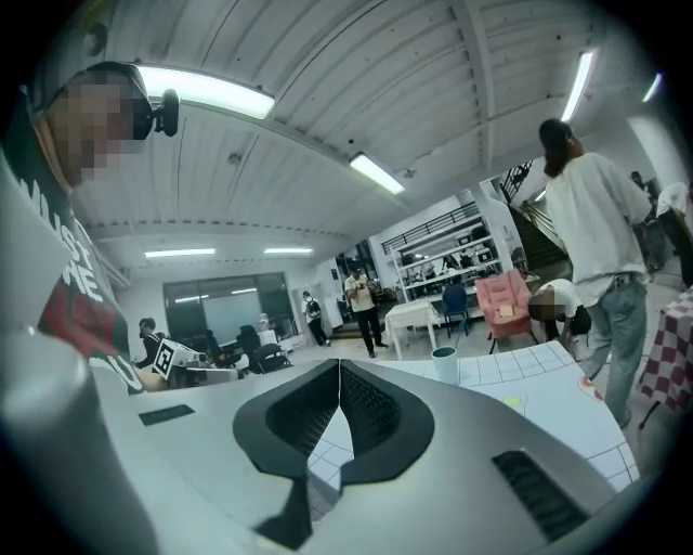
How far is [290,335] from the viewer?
4.90 m

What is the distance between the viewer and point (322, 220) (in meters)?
3.45

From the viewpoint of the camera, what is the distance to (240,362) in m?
3.27

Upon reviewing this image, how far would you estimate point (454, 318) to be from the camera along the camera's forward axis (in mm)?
2784

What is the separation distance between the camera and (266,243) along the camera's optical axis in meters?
3.71

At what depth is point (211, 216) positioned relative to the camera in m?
2.11

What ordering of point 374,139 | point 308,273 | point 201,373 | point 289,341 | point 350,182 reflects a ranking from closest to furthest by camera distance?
1. point 201,373
2. point 374,139
3. point 350,182
4. point 289,341
5. point 308,273

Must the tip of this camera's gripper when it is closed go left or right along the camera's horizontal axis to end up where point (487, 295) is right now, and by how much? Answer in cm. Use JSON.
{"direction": "right", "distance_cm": 191.2}

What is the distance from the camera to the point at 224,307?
3.87 meters

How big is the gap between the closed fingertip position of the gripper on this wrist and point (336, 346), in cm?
440.9

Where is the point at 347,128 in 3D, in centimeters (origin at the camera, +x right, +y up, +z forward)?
(3.6, 166.0, 144.0)

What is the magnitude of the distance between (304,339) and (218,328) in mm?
2536

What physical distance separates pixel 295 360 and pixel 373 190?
414.8 cm

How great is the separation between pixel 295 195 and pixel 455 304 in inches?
127.31

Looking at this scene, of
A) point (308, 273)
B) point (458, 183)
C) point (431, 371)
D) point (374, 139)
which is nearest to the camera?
point (431, 371)

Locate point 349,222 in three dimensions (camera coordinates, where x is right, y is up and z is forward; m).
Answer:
(0.132, 1.375, 3.915)

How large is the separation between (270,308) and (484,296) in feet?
16.71

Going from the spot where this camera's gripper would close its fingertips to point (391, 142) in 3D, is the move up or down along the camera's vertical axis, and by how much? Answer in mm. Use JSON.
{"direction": "up", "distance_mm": 1841}

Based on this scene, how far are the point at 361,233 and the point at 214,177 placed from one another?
12.912ft

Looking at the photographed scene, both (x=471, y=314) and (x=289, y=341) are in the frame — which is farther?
(x=289, y=341)

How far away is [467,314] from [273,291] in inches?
198.81

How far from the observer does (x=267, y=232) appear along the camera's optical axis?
119.02 inches

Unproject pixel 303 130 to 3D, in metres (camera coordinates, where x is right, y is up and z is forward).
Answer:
(-0.417, 1.540, 1.340)

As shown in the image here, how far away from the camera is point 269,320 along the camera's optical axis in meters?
4.60

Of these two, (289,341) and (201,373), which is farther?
(289,341)

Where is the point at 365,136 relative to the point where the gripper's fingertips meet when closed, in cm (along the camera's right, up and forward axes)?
(26.6, 175.9, 148.5)

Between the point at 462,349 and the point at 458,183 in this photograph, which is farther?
the point at 458,183
